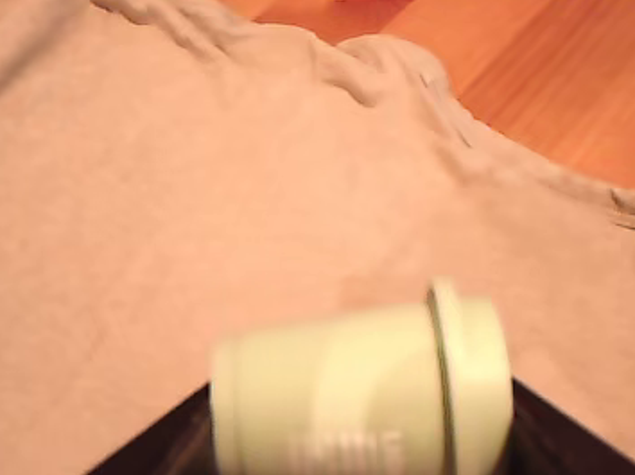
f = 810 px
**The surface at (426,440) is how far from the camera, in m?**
0.107 m

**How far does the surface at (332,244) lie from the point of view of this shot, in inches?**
11.5 in

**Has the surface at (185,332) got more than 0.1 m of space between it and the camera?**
yes

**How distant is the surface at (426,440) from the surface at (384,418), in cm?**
0.6 cm

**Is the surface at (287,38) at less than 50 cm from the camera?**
yes

